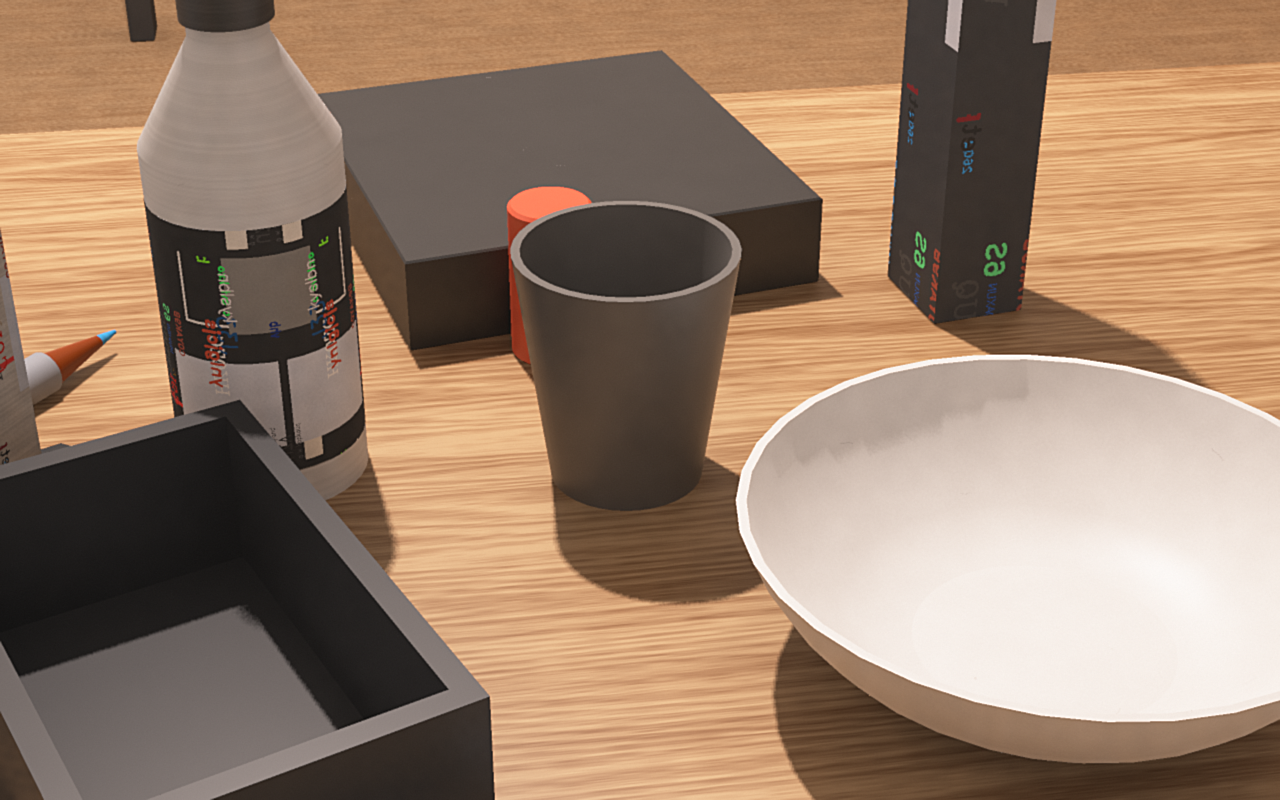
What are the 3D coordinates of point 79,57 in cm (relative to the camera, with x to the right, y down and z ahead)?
(-104.4, -63.8, 359.1)

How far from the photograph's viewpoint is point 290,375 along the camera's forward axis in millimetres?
633

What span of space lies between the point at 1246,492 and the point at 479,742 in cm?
27.0

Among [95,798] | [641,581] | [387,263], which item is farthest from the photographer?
[387,263]

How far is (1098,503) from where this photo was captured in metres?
0.635

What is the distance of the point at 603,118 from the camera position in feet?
2.823

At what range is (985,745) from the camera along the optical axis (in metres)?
0.516

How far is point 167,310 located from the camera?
0.631m

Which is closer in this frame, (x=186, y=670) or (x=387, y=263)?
(x=186, y=670)

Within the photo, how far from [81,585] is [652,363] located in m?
0.192

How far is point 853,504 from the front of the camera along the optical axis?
0.622m

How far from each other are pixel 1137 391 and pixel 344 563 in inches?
10.66

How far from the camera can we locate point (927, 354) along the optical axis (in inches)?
29.67

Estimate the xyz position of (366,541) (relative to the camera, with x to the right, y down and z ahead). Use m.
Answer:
(-0.091, 0.047, 0.642)

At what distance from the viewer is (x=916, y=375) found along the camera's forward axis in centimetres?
64.0

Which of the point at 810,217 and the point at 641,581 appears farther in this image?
the point at 810,217

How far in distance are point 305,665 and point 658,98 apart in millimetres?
388
